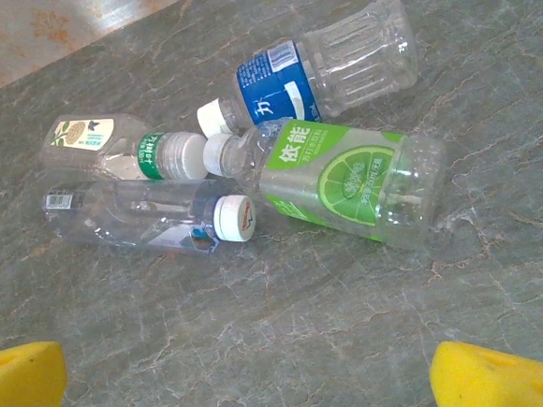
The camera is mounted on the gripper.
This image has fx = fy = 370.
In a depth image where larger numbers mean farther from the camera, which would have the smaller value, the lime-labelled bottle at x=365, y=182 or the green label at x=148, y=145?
The lime-labelled bottle.
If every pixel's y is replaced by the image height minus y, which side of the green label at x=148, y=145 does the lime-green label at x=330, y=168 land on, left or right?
Right.
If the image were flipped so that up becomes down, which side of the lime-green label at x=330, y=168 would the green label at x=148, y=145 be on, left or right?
Left.
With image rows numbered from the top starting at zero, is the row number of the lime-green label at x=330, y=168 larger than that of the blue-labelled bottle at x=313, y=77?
Yes.
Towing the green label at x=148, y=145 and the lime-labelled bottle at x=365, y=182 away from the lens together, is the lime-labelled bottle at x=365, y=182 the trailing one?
Yes.
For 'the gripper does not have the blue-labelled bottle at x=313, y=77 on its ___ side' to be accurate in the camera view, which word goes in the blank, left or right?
Left.
